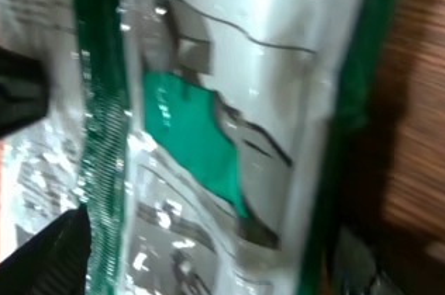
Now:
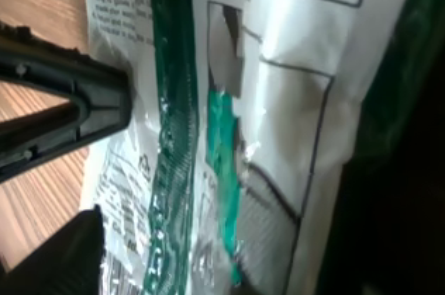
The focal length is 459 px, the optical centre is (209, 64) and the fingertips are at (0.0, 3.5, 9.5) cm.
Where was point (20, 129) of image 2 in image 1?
out of view
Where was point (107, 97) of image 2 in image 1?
[24, 88]
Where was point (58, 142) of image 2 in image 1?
out of view
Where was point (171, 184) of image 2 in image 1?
[99, 164]
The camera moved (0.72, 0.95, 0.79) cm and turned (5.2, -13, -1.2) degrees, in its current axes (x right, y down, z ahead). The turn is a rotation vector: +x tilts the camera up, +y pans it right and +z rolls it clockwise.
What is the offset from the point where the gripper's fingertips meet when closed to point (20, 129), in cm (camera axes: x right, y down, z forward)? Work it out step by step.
In image 1: out of view, so can't triangulate
Estimated depth ≈ 13.8 cm
Right of the camera = (x − centre x) × depth / focal length = (20 − 209) × 13.8 / 459 = -5.7 cm
Down from the camera = (y − centre y) × depth / focal length = (129 − 64) × 13.8 / 459 = 2.0 cm
From the fingertips = (right, down, depth) − fingertips = (-5.7, 2.0, 13.8) − (0.0, 3.5, 9.5) = (-5.7, -1.5, 4.3) cm
Would the fingertips close on that exact spot? no
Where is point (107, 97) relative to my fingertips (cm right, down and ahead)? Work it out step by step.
In image 1: (24, 88)
Lens distortion: small
With the camera's turn undone = (24, 88) rotated by (-5.2, 13, 1.2) degrees = (135, 125)
Parallax in x = 135 − 107 = 28 px
Pixels from centre = 135 − 209 = -74 px
Depth = (focal length × move right − pixels from centre × move ahead) / parallax = (459 × 0.72 − (-74) × 0.79) / 28 = (330.48 − (-58.46)) / 28 = 388.94 / 28 = 13.9 cm
Right of the camera = (x − centre x) × depth / focal length = (107 − 209) × 13.9 / 459 = -3.1 cm
Down from the camera = (y − centre y) × depth / focal length = (97 − 64) × 13.9 / 459 = 1.0 cm
From the fingertips = (right, down, depth) − fingertips = (-3.1, 1.0, 13.9) − (0.0, 3.5, 9.5) = (-3.1, -2.5, 4.4) cm
Would the fingertips close on that exact spot? no
